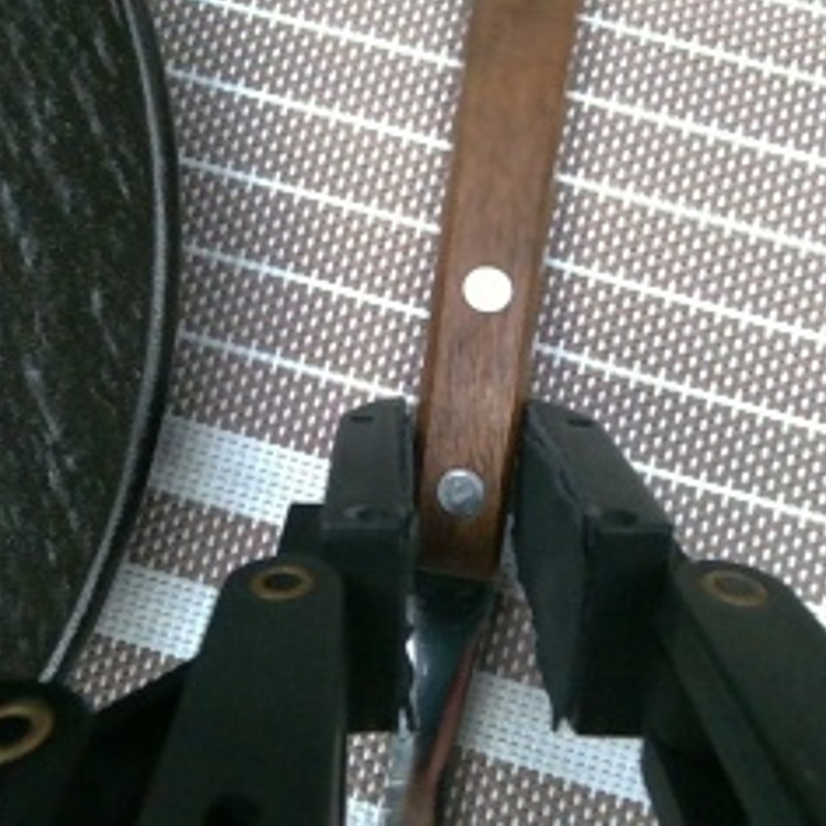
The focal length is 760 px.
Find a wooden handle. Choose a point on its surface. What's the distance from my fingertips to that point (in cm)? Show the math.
Where the fingertips would meet: pixel (446, 464), depth ≈ 11.2 cm
Wooden handle: pixel (519, 40), depth ≈ 8.9 cm
Ahead = object depth − fingertip depth = 8.9 − 11.2 = -2.3 cm
Right of the fingertips ≈ 0.7 cm
Down from the fingertips ≈ -5.2 cm
Total distance = √(ahead² + right² + down²) = √((-2.3)² + 0.7² + (-5.2)²) = 5.7 cm
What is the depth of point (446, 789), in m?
0.11
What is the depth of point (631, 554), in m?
0.07
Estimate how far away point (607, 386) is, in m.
0.11
